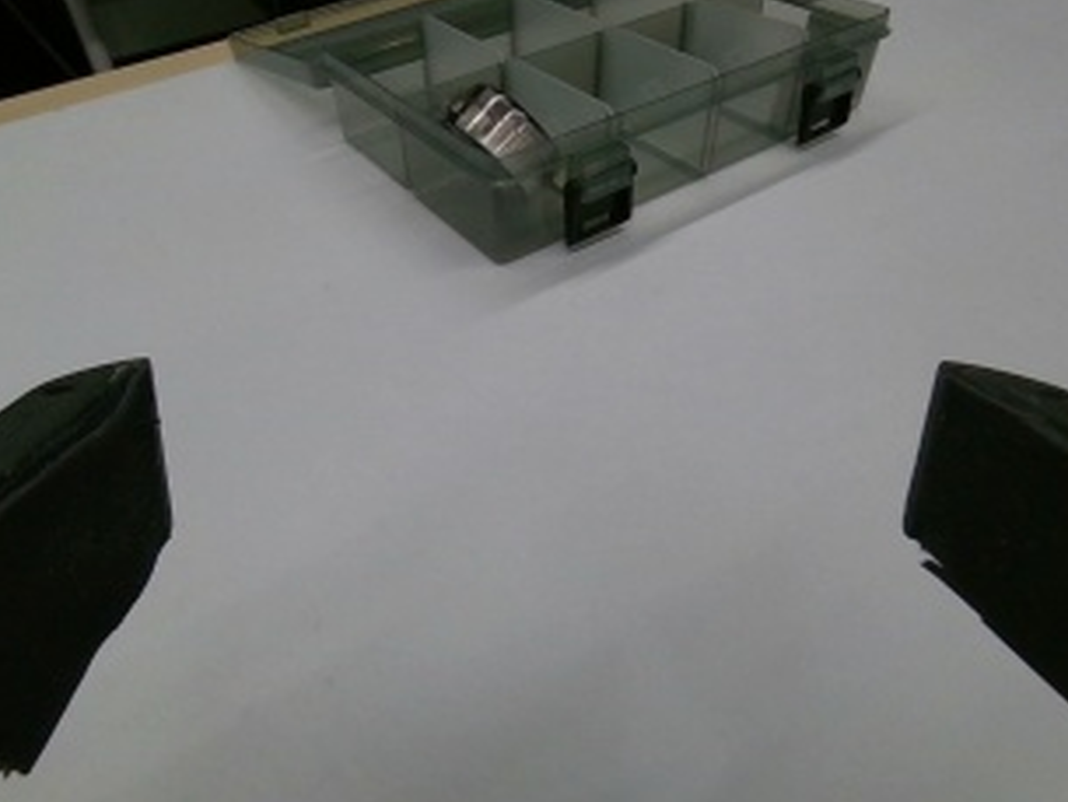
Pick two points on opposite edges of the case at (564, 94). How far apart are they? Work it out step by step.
Physical span ≈ 21.7 cm
Endpoints: (363, 151), (876, 7)
Apparent span = √((876 - 363)² + (151 - 7)²) = 533 px
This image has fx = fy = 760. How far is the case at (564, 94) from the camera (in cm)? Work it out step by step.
Distance from the camera = focal length · physical span / apparent span = 760 · 21.7 / 533 = 30.9 cm
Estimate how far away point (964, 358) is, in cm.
21.7
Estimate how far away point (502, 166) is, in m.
0.235
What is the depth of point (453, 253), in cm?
27.0
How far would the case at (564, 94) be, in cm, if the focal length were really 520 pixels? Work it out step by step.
Distance from the camera = focal length · physical span / apparent span = 520 · 21.7 / 533 = 21.2 cm
